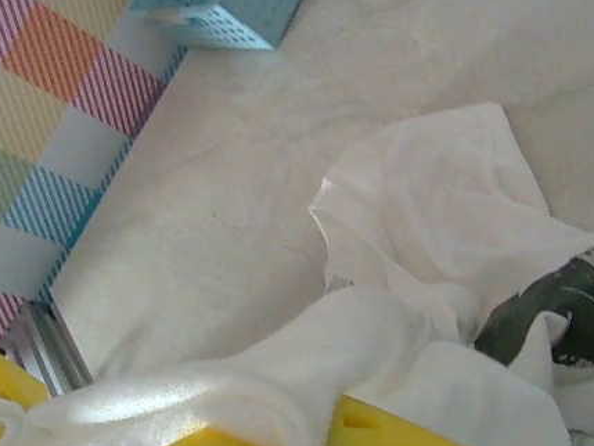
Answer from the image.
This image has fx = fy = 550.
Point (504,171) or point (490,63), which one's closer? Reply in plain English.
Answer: The closer one is point (504,171).
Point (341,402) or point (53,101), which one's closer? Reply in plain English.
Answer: The closer one is point (341,402).
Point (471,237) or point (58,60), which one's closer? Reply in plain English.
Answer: The closer one is point (471,237).
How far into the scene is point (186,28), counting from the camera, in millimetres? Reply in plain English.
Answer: That's 582 mm.
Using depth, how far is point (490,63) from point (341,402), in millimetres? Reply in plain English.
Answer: It comes to 340 mm.
